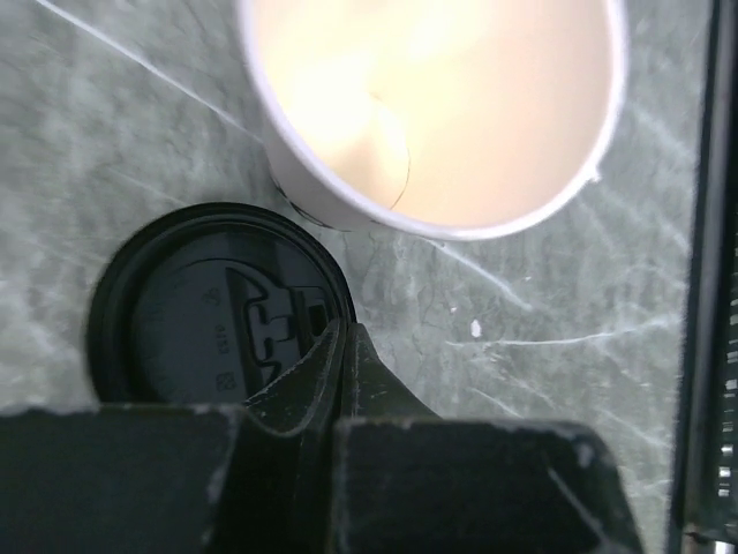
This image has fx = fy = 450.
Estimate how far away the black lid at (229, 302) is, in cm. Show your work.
True size ≈ 9.1 cm
Opposite edges: (91, 302), (351, 302)
Size in the image = 351 − 91 = 260 px
Depth = focal length × true size ÷ size in the image = 450 × 9.1 ÷ 260 = 15.8 cm
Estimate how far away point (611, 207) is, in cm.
24.1
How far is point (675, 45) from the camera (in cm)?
25.5
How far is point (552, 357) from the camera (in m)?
0.230
